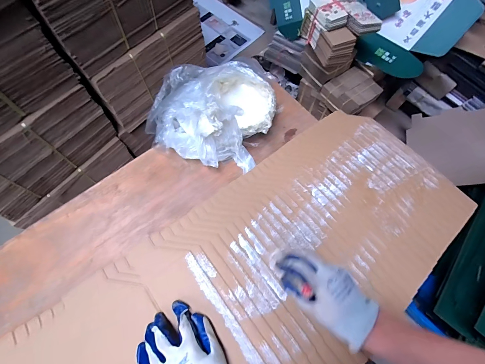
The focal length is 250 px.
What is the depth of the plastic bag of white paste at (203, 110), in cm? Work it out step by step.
Opposite edges: (146, 118), (273, 118)
Real span ~ 31.4 cm
Span in pixels = 273 - 146 = 127 px
Distance from the camera = focal length * real span / span in pixels = 250 * 31.4 / 127 = 61.8 cm
